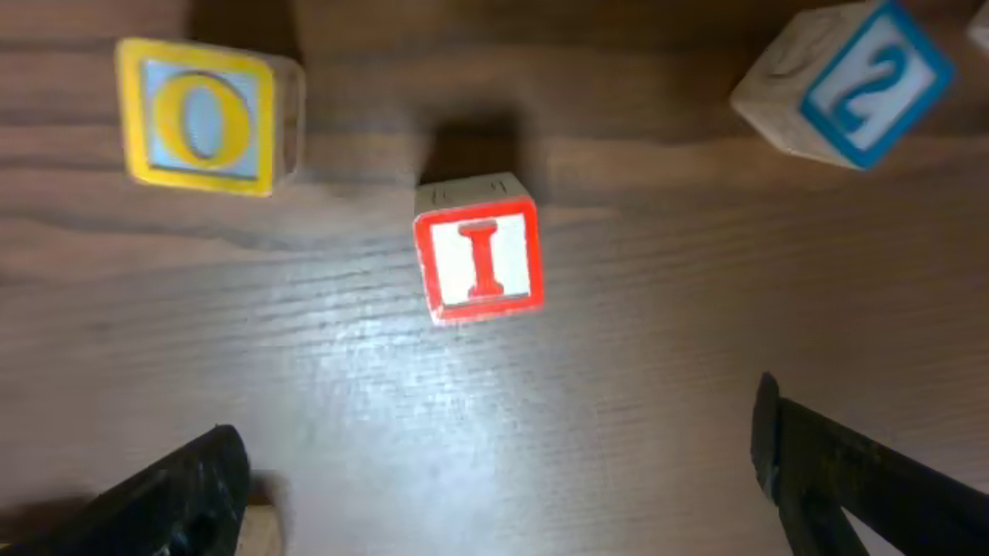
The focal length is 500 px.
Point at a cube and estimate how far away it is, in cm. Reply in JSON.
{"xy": [850, 76], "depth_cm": 11.7}
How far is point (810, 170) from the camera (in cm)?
15.8
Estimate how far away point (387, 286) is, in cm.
15.7
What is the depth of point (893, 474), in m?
0.068
